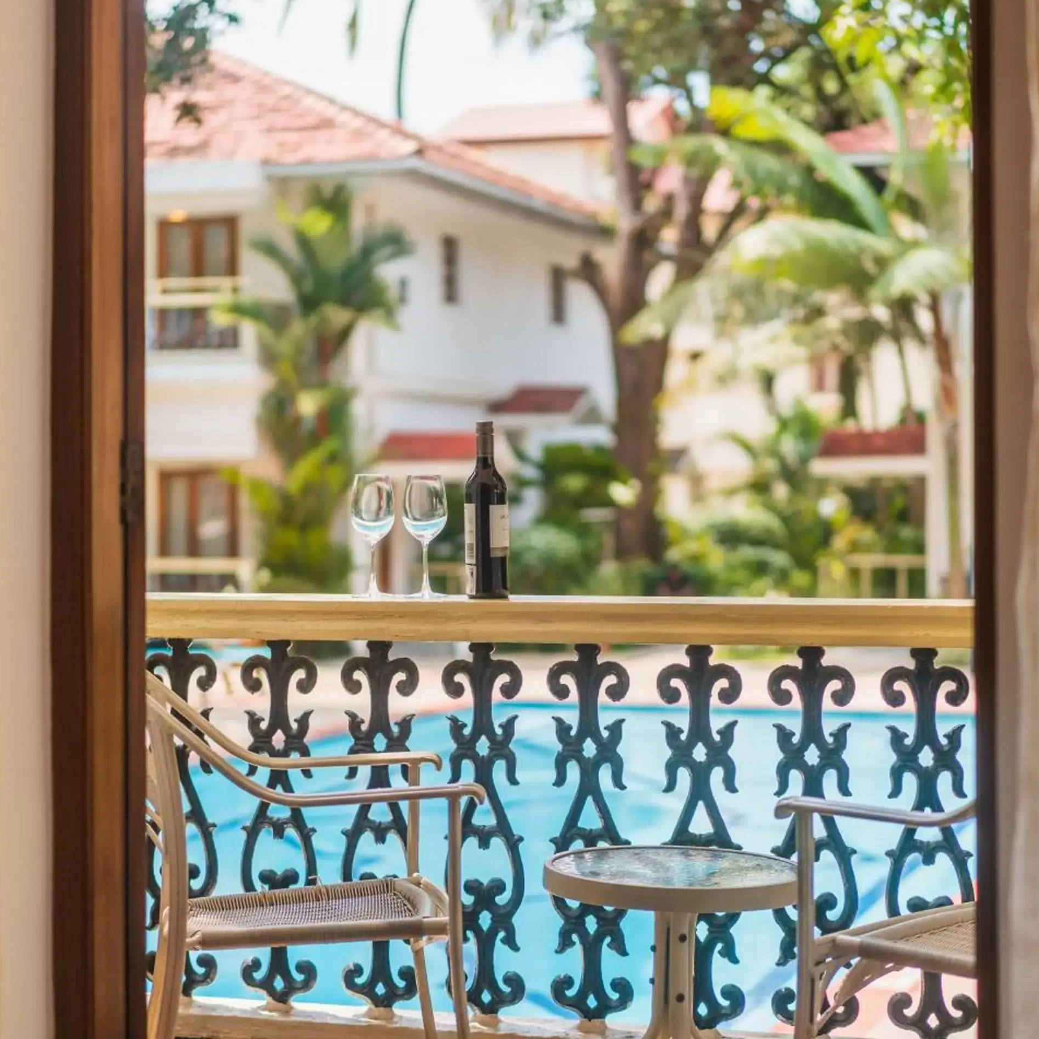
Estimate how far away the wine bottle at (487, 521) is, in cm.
315.4
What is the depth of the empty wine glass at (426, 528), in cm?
324.0
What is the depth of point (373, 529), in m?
3.258
